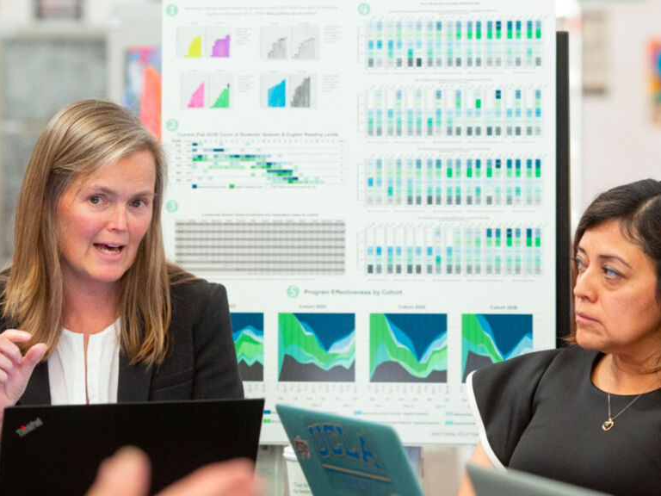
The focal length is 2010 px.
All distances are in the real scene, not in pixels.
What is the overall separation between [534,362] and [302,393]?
0.93 meters

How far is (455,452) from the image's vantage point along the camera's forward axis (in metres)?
6.12

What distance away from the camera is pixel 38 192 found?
4.36m

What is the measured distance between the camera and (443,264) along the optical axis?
5.31 m

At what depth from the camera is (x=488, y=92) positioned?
5.32 m

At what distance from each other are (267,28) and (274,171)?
1.27ft

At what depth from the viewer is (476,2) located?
5335mm

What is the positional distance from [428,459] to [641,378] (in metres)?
1.91

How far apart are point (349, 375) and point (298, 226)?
42 centimetres

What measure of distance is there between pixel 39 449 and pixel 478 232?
2319 millimetres

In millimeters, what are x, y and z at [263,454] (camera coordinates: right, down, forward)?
(-183, 564, 5503)

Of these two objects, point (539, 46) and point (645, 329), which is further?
point (539, 46)

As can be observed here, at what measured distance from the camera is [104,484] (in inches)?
59.9

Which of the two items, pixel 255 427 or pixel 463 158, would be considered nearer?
pixel 255 427

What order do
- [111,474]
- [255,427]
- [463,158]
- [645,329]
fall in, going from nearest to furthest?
[111,474] < [255,427] < [645,329] < [463,158]

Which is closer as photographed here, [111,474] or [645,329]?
[111,474]

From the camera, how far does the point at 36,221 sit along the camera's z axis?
14.4ft

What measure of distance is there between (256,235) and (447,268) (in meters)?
0.51

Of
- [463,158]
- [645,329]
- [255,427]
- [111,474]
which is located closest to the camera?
[111,474]

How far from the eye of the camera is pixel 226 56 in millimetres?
5393

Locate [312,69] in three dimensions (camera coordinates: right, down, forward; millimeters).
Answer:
(-47, -477, 5371)

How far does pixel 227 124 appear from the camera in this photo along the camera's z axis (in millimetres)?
5365

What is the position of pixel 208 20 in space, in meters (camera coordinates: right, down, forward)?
(-0.33, -0.61, 5.39)
